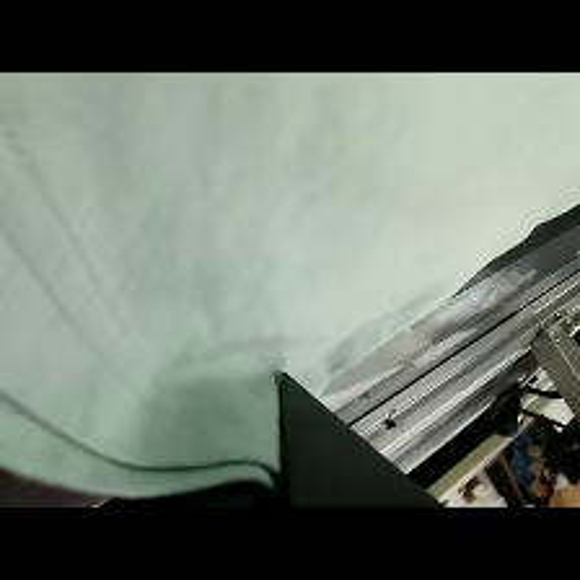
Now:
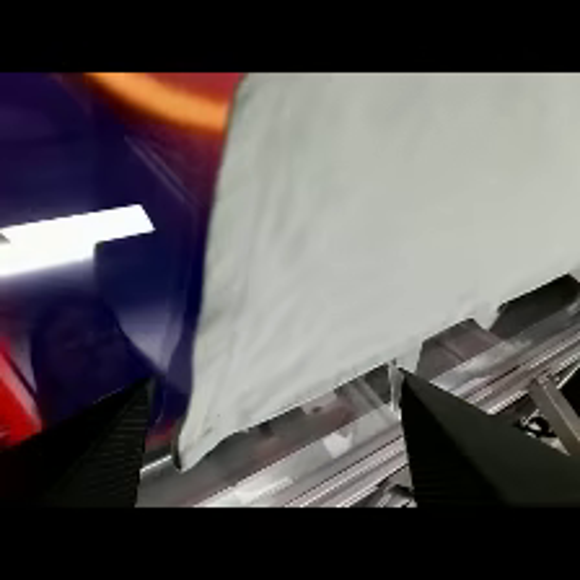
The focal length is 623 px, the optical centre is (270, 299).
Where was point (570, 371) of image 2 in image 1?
out of view
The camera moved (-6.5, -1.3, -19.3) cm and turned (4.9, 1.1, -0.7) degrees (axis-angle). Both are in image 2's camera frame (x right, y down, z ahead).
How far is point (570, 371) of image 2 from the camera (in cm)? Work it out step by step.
Match in image 1: out of view, so can't triangulate
Depth by eye: about 68.1 cm
